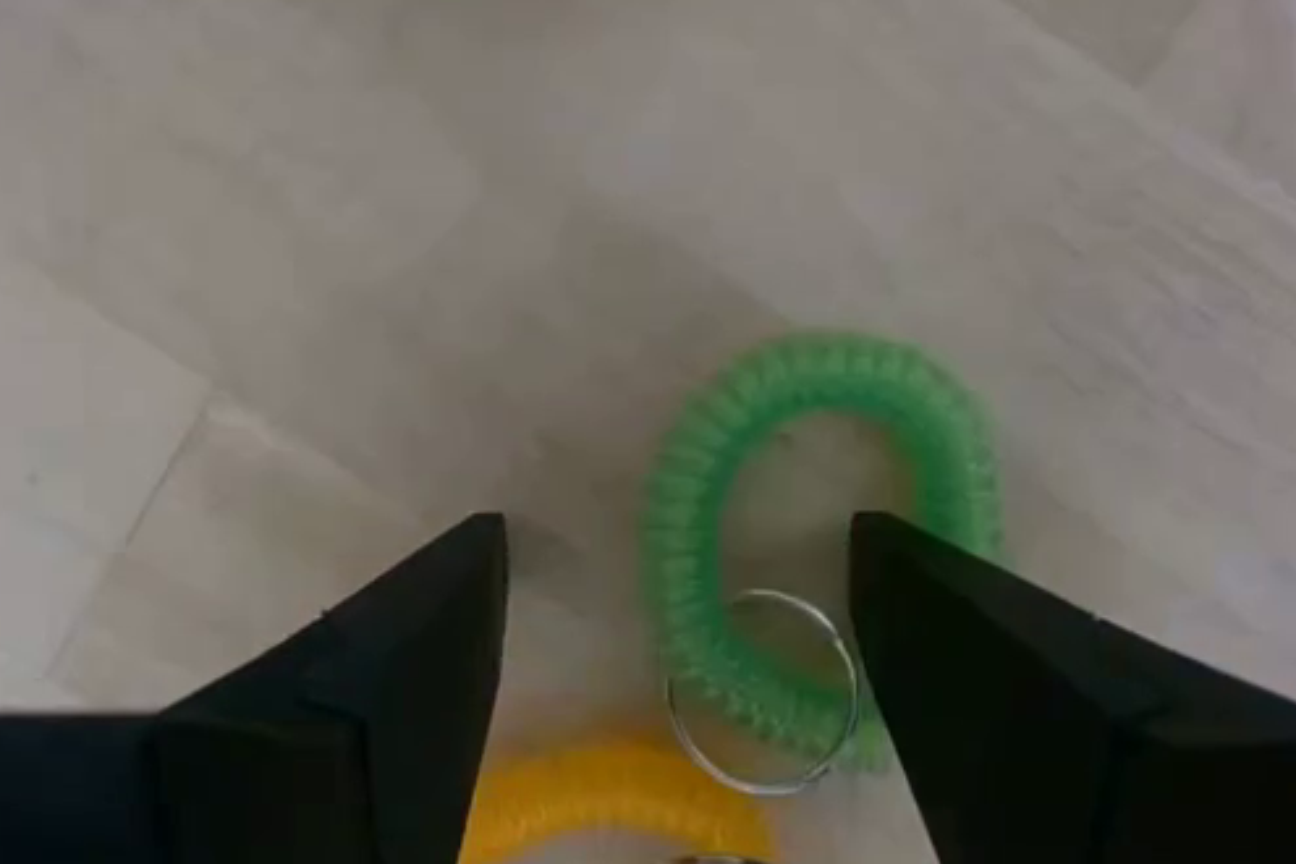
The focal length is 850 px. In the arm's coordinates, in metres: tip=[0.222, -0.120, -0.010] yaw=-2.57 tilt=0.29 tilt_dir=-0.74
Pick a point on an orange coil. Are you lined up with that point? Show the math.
Orange coil: pixel (619, 784)
Where the gripper would land: (672, 544)
Gap right in the image ≈ -0.006 m
Gap up in the image ≈ -0.030 m
Image right, in the arm's axes = (cos(yaw), sin(yaw)) = (cos(-2.57), sin(-2.57)) = (-0.841, -0.541)
Image up, in the arm's axes = (-sin(yaw), cos(yaw)) = (0.541, -0.841)
Move = gap right × image right + gap up × image up = -0.006 × (-0.841, -0.541) + (-0.030) × (0.541, -0.841) = (-0.011, 0.028) m
Target = tip + move = (0.222, -0.120) + (-0.011, 0.028) = (0.211, -0.092) m
Distance to move = √((-0.011)² + 0.028²) = 0.030 m
Lined up (within 0.02 m)? 0.030 ≥ 0.02, so no
